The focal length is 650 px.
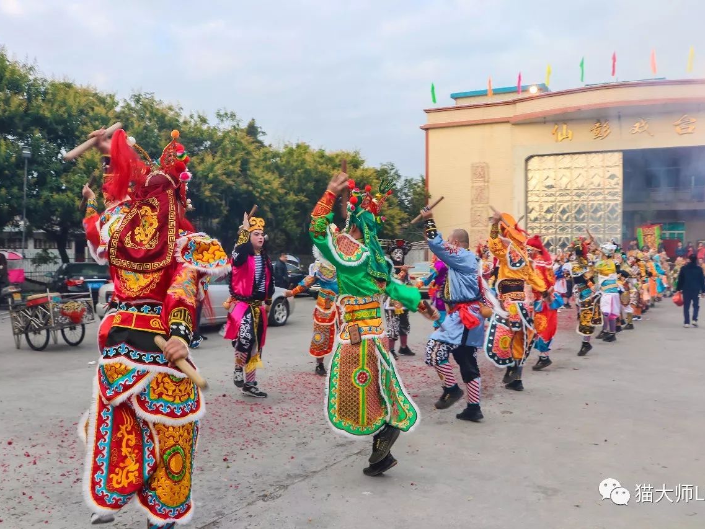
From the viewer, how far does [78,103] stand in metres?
21.1

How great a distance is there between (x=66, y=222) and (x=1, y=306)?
3.44 meters

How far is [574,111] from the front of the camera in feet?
97.8

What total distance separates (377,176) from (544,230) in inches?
344

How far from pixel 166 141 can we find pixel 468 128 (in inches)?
631

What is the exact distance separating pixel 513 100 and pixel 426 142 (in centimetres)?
492

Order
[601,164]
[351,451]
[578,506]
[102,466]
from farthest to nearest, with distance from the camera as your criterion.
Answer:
[601,164], [351,451], [578,506], [102,466]

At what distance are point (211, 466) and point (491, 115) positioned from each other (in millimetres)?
30132

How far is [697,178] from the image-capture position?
35.7 m

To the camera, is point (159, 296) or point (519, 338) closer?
point (159, 296)

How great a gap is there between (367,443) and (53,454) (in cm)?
264

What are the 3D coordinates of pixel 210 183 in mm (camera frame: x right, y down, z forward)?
(-5398, -3066, 24822)

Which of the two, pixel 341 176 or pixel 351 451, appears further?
pixel 351 451

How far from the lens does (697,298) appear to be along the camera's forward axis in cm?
1578

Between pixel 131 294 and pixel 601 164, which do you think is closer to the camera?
pixel 131 294

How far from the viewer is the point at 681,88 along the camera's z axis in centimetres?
2836

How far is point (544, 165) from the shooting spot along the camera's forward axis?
105 ft

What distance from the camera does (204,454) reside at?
5.45m

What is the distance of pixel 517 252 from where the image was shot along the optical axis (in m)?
8.52

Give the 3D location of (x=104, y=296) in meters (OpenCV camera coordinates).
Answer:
(-5.33, 0.68, 14.05)

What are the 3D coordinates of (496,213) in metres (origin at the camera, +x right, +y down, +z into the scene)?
(1.93, -0.69, 8.70)

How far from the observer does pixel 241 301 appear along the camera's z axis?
307 inches

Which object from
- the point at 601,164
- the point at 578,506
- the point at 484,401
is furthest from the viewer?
the point at 601,164
